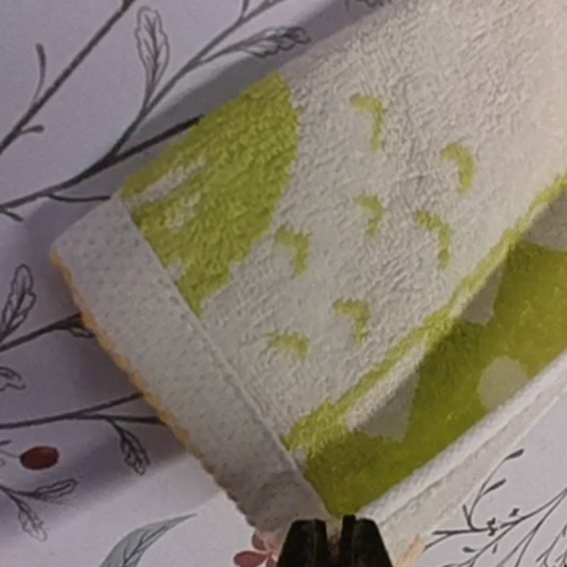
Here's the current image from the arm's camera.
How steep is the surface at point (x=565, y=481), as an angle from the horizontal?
0 degrees
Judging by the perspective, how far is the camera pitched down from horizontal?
63 degrees
